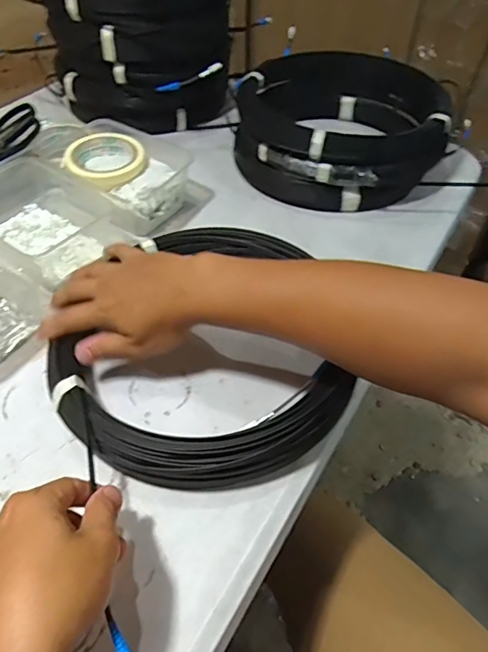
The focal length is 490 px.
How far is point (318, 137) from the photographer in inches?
23.31

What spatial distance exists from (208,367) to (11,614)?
0.283 metres

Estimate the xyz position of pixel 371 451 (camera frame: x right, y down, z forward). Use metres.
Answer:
(0.316, 0.310, 1.217)

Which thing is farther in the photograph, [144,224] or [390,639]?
[144,224]

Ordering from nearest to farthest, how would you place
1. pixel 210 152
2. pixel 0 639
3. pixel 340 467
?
pixel 0 639
pixel 210 152
pixel 340 467

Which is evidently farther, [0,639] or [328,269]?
[328,269]

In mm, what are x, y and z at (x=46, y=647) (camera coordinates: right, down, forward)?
(-96, 156, 239)

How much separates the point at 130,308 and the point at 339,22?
3.968 ft

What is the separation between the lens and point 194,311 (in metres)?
0.406

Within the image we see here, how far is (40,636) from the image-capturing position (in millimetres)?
240

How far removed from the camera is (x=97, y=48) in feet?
2.221

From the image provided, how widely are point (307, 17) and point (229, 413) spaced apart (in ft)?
4.206

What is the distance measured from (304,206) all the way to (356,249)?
98mm

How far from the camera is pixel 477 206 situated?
55.33 inches

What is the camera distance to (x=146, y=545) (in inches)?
14.91

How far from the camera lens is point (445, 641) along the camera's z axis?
0.463 metres

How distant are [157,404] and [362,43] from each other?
3.986 ft

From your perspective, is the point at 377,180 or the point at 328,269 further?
the point at 377,180

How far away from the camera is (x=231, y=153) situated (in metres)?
0.738

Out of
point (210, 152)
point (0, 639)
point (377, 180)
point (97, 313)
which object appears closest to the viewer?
point (0, 639)

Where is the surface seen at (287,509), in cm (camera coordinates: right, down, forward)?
(3.6, 15.1, 40.3)

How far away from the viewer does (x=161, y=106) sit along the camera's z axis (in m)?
0.736

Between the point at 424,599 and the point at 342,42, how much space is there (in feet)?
4.336
